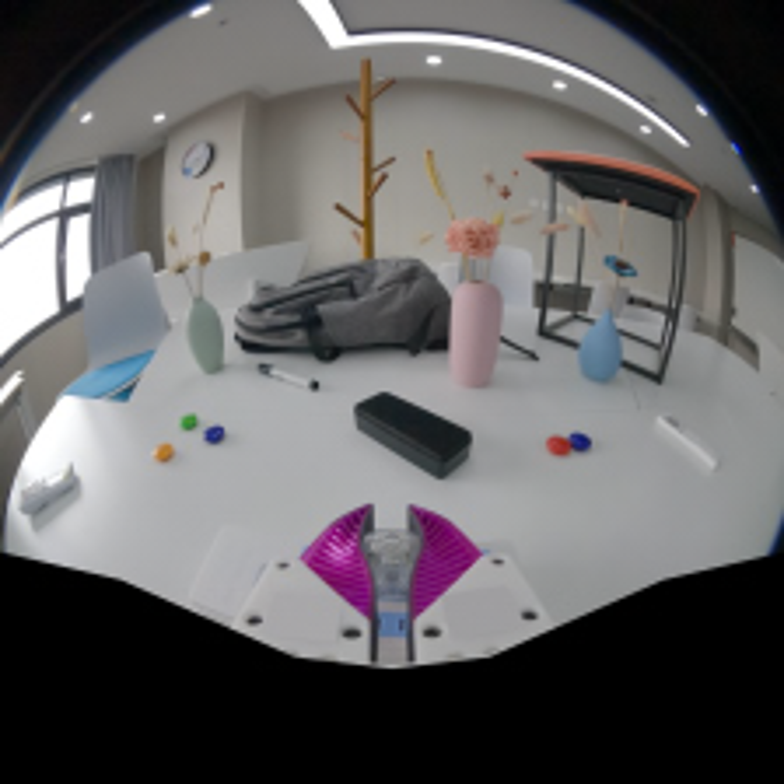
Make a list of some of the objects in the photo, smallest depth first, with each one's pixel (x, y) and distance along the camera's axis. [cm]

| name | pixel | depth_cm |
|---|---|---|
| orange round magnet | [162, 453] | 28.9 |
| red round magnet | [558, 446] | 30.7 |
| blue round magnet | [579, 442] | 30.8 |
| pink vase | [477, 309] | 40.2 |
| blue vase | [600, 355] | 45.1 |
| green vase | [204, 330] | 48.2 |
| gray backpack | [393, 302] | 54.8 |
| wooden coat rack | [372, 176] | 92.3 |
| white chair | [229, 281] | 134.4 |
| white chair | [509, 267] | 138.5 |
| white chair | [446, 271] | 172.0 |

